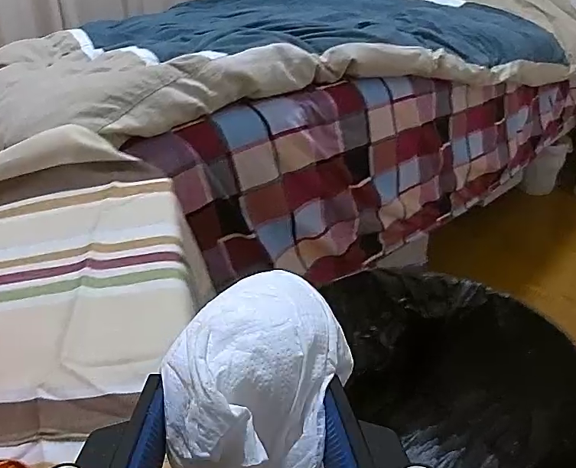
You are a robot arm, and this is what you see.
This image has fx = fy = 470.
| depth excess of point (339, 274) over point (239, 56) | 0.23 meters |
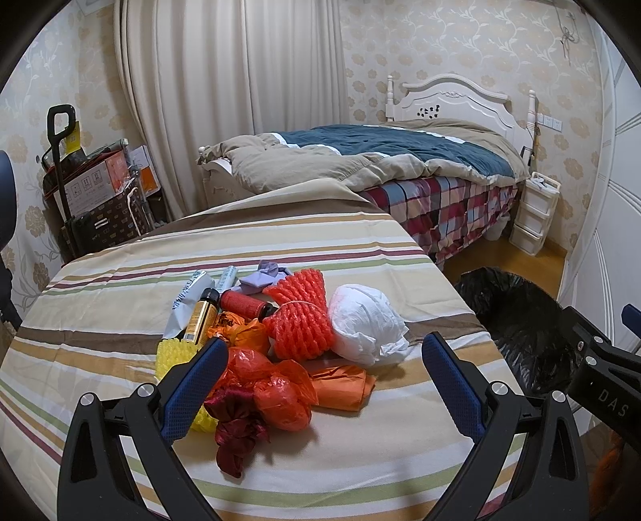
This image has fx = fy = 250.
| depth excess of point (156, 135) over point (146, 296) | 1.07 meters |
